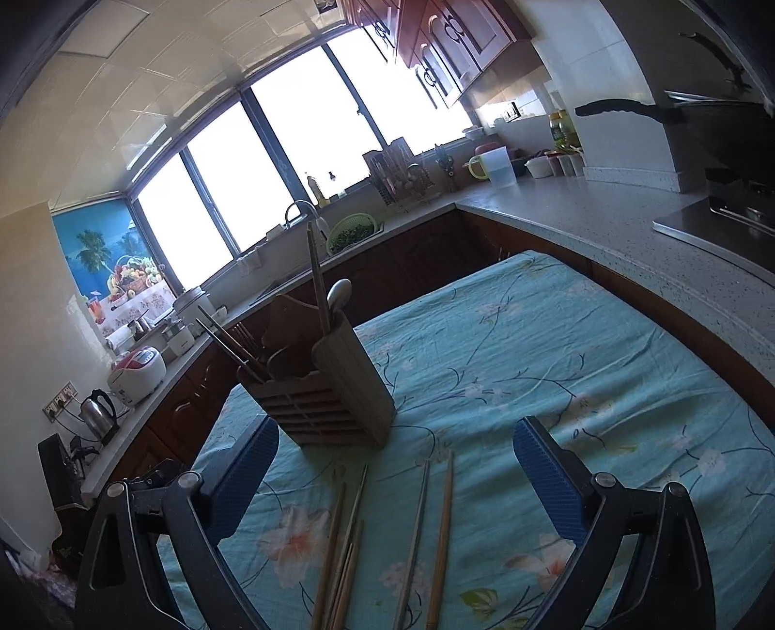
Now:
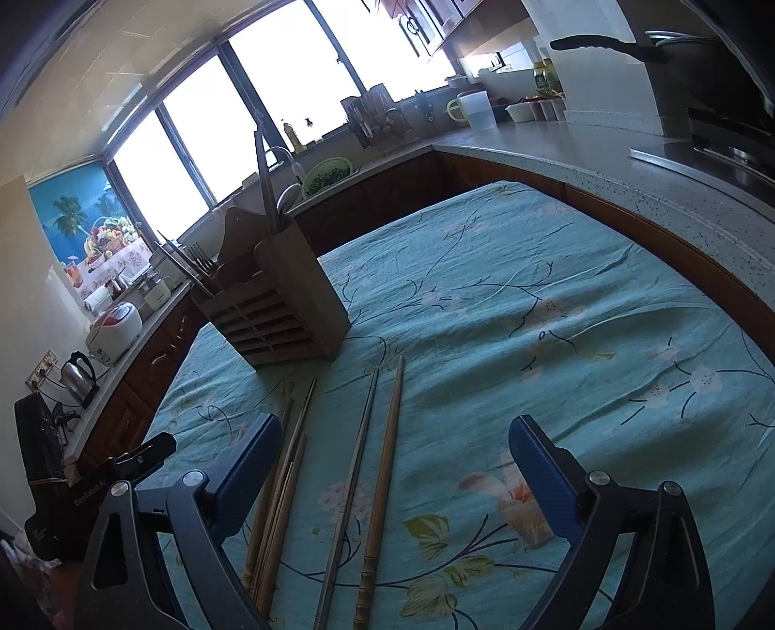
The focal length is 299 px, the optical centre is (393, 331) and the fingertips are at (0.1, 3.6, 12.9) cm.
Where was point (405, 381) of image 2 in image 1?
[456, 474]
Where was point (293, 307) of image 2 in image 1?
[347, 403]
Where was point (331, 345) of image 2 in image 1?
[381, 434]
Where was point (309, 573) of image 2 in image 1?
out of view
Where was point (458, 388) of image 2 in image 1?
[503, 482]
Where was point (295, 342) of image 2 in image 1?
[346, 431]
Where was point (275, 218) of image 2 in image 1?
[327, 315]
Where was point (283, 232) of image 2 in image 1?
[336, 331]
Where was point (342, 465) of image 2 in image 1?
[400, 548]
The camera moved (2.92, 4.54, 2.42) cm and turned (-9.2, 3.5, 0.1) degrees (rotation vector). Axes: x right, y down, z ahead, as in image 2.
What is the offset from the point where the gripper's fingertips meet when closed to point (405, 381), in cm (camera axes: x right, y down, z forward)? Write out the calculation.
In image 1: (456, 474)
Lens distortion: too large to triangulate
Estimated depth ≈ 22.7 cm
Right of the camera = (x - centre x) · depth / focal length = (405 - 393) · 22.7 / 299 = 0.9 cm
Down from the camera = (y - centre y) · depth / focal length = (381 - 331) · 22.7 / 299 = 3.8 cm
Offset = (right, down, depth) - fingertips = (0.9, 3.8, 22.7) - (0.1, 3.6, 12.9) = (0.8, 0.2, 9.8) cm
Between the fingers? no
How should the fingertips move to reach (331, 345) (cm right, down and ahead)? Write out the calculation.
In image 1: (381, 434)
Lens distortion: too large to triangulate
Estimated depth ≈ 28.9 cm
Right of the camera = (x - centre x) · depth / focal length = (331 - 393) · 28.9 / 299 = -6.0 cm
Down from the camera = (y - centre y) · depth / focal length = (345 - 331) · 28.9 / 299 = 1.4 cm
Offset = (right, down, depth) - fingertips = (-6.0, 1.4, 28.9) - (0.1, 3.6, 12.9) = (-6.1, -2.2, 16.0) cm
Between the fingers? no
